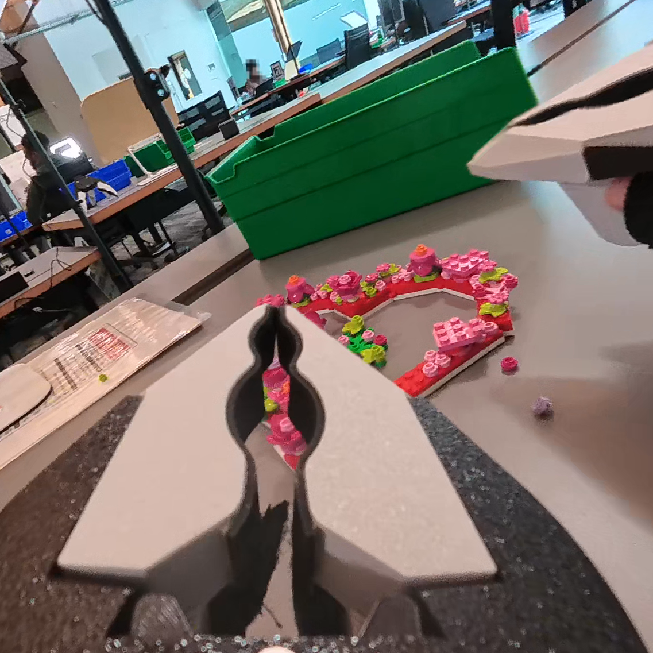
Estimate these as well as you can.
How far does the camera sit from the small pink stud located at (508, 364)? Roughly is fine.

about 23 cm

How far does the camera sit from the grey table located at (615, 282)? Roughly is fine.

about 27 cm

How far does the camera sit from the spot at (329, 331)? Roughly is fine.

about 33 cm

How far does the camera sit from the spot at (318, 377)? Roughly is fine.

about 10 cm

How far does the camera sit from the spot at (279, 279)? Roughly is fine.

about 44 cm

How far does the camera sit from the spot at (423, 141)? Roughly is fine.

about 43 cm

